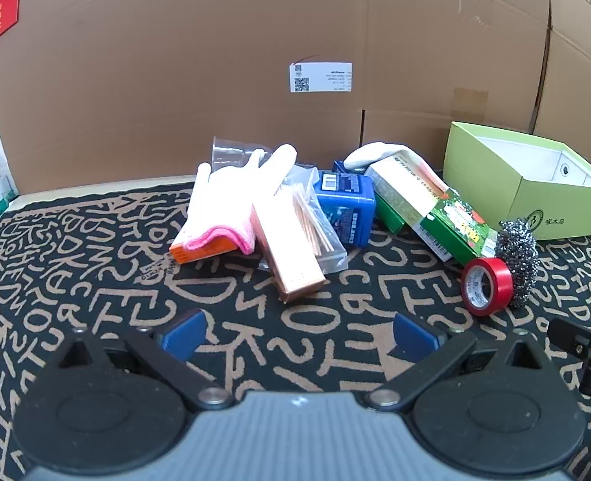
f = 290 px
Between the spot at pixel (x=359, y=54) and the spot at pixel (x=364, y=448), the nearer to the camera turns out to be the spot at pixel (x=364, y=448).
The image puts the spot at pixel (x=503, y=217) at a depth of 26.2 cm.
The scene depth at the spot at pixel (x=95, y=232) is 29.4 cm.
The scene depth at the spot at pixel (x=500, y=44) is 28.7 cm.
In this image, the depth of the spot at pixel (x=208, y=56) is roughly 30.8 cm.
